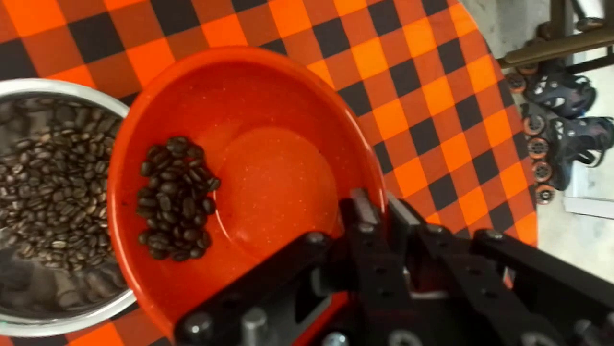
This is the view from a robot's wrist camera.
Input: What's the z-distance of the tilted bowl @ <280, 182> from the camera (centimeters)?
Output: Close to 21.5 centimeters.
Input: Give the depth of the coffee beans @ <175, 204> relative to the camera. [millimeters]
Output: Approximately 204 millimeters.
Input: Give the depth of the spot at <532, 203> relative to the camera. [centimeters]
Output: 52.8 centimeters, roughly.
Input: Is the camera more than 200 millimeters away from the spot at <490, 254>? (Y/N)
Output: N
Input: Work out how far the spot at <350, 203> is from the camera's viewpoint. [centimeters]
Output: Looks like 16.1 centimeters.
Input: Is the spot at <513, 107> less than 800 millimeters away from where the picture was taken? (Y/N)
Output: Y
